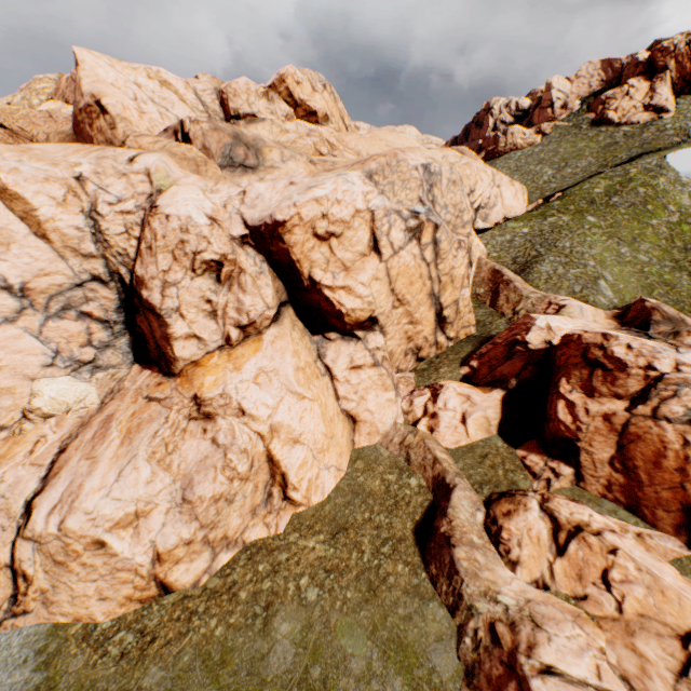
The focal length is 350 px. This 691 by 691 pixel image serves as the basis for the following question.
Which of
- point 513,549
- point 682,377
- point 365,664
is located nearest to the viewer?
point 365,664

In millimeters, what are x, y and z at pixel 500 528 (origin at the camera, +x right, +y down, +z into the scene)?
(7164, 8463, 15977)

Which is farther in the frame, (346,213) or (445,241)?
(445,241)

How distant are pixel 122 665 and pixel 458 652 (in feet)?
42.2

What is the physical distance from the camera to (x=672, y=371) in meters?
17.8

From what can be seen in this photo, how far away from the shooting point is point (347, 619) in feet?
45.9

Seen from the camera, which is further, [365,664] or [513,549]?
[513,549]

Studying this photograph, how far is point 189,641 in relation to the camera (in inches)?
543

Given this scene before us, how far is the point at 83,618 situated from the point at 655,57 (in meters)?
109

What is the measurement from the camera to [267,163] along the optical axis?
28.1 m

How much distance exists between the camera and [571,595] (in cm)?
1399

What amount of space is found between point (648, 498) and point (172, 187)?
32.4m

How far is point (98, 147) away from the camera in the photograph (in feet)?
83.3

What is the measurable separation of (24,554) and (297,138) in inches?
1380

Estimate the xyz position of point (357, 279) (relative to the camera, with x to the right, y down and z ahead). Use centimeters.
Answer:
(80, -426, 2217)

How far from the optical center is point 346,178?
23016mm

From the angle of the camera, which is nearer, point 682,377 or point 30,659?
point 30,659

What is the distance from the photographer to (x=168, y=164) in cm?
2483

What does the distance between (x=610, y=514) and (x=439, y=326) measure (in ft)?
52.8

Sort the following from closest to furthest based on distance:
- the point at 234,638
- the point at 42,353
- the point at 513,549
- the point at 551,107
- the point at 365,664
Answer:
the point at 365,664, the point at 234,638, the point at 513,549, the point at 42,353, the point at 551,107

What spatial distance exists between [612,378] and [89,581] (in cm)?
2729

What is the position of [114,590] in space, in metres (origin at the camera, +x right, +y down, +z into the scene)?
(-9.90, 10.50, 14.84)

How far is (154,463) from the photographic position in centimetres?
1688
